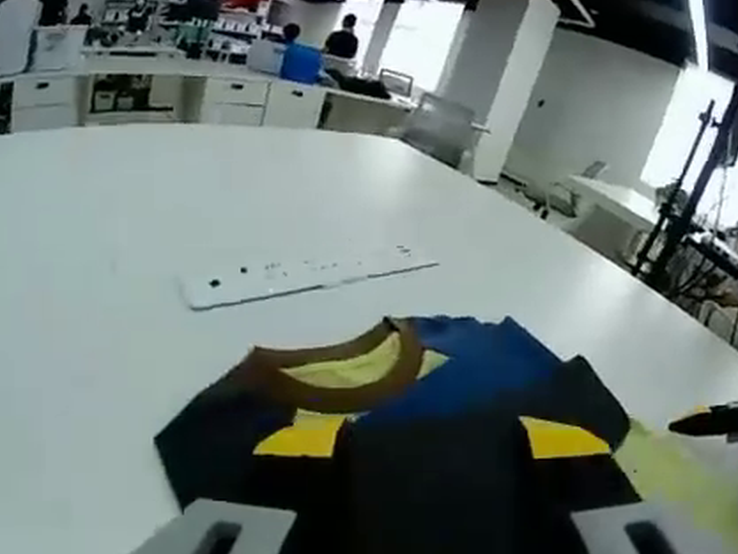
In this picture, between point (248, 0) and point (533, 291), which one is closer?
point (533, 291)

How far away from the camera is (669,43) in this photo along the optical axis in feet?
8.945

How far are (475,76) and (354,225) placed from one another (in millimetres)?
4230

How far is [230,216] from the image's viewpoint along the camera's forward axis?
0.404 m

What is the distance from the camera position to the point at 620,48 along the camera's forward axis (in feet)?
11.086

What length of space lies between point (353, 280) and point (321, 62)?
2255 millimetres

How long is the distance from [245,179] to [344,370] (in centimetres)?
36.8

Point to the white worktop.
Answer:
[39,292]

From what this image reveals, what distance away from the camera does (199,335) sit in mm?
248

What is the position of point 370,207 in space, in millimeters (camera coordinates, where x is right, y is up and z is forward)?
(2, 98, 529)

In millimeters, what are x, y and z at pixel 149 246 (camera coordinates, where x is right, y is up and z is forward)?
(-213, 26, 314)

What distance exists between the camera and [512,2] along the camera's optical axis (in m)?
3.231

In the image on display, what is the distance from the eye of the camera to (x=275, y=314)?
29.1cm

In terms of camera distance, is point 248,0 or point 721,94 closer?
point 721,94

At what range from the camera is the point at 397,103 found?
2.551 meters

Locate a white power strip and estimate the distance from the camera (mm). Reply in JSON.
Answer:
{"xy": [308, 275], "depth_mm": 346}

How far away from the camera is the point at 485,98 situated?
12.365ft

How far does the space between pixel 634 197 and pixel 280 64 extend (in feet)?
9.423

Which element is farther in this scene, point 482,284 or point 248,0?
point 248,0
